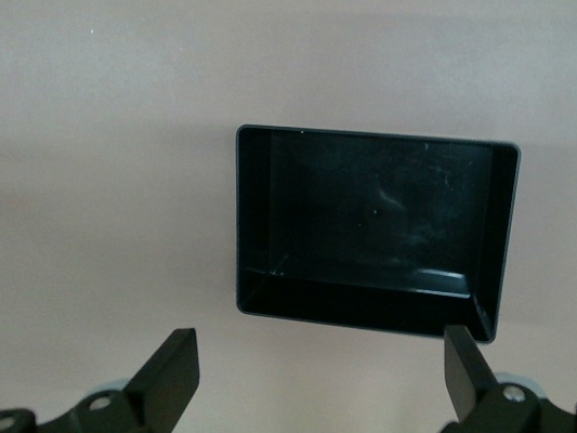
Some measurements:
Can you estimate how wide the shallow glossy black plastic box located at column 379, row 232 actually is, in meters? 0.330
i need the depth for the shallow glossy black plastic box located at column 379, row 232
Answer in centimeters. 59.7
